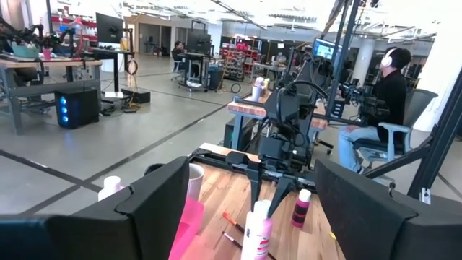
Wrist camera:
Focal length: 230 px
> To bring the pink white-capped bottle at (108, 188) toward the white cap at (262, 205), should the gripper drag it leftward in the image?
No
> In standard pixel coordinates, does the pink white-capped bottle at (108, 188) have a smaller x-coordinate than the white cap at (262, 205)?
Yes
